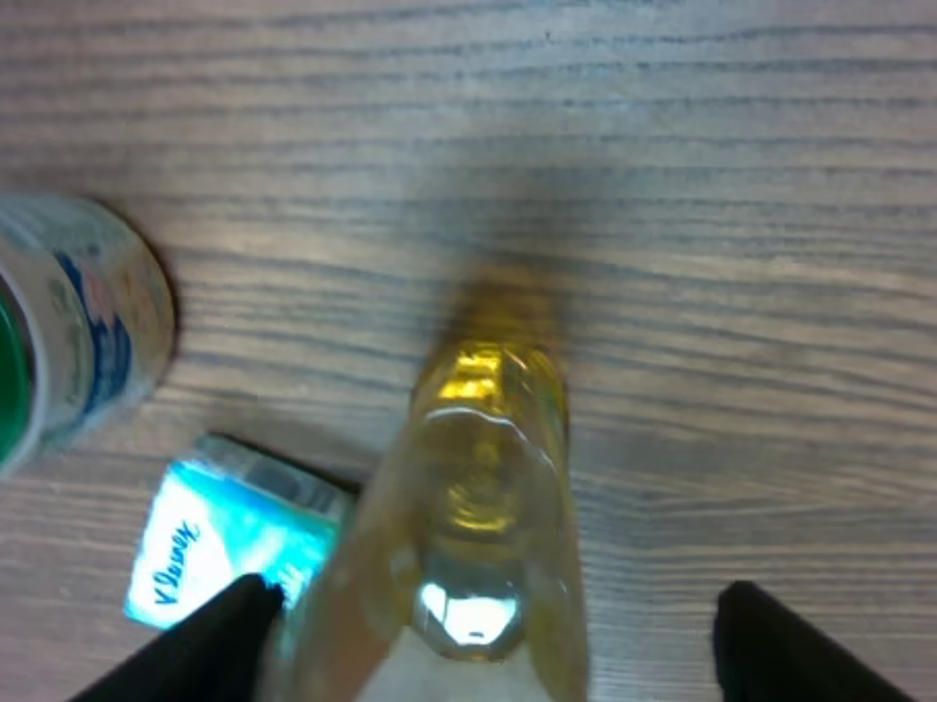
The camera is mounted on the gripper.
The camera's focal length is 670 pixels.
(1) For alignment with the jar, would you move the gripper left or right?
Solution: left
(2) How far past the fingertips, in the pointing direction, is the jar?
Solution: about 56mm
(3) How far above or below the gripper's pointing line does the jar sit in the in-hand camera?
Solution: up 30mm
